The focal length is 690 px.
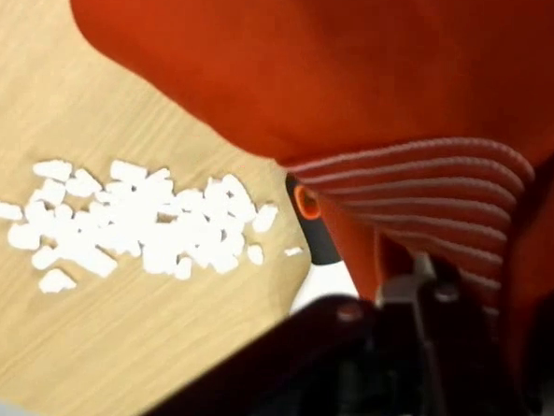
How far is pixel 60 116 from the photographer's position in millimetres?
588

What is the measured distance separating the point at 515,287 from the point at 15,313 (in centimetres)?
70.0

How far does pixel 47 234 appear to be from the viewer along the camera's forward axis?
67.3 centimetres

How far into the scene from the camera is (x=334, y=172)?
0.149m

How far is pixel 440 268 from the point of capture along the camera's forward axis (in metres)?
0.139

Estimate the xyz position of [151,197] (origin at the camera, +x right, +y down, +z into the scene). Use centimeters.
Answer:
(-11.2, -1.0, 63.6)

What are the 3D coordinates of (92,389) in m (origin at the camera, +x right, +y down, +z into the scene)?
(-0.212, 0.210, 0.825)

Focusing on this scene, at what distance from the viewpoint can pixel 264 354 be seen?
109mm

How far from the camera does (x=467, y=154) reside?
5.57 inches

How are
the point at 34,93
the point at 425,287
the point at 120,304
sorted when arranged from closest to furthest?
the point at 425,287 → the point at 34,93 → the point at 120,304

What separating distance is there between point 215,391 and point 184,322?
65.0cm

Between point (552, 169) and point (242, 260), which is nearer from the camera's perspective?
point (552, 169)

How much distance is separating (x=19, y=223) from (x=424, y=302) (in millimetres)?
605

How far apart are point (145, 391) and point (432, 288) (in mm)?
741

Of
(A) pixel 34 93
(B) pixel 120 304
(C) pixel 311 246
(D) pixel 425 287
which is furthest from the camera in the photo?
(B) pixel 120 304

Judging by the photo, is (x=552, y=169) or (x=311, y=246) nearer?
(x=552, y=169)

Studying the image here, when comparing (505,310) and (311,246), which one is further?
(311,246)

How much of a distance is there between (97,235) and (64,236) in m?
0.032

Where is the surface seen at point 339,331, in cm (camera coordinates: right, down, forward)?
(1.1, 2.1, 11.4)

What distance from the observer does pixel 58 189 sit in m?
0.637

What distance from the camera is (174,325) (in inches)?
29.19

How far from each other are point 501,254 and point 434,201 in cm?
1.8

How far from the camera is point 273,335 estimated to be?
11.4cm
